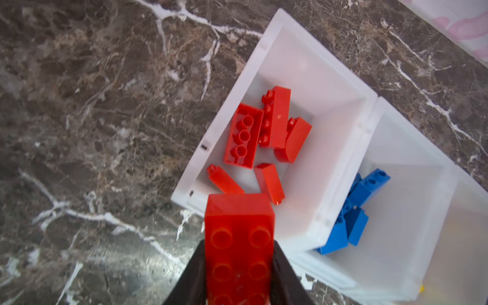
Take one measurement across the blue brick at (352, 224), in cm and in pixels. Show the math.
Actual size ≈ 3.7 cm
Endpoints: (347, 237), (360, 208)
Size in the image = sqrt((360 - 347)^2 + (237 - 208)^2) = 32 px
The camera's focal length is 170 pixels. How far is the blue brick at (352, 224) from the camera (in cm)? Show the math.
Distance = focal length * actual size / size in the image = 170 * 3.7 / 32 = 19.7 cm
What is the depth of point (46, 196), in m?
0.169
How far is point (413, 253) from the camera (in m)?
0.173
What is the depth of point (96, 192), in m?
0.179
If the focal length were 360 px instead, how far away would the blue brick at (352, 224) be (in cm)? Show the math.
Distance = focal length * actual size / size in the image = 360 * 3.7 / 32 = 41.6 cm
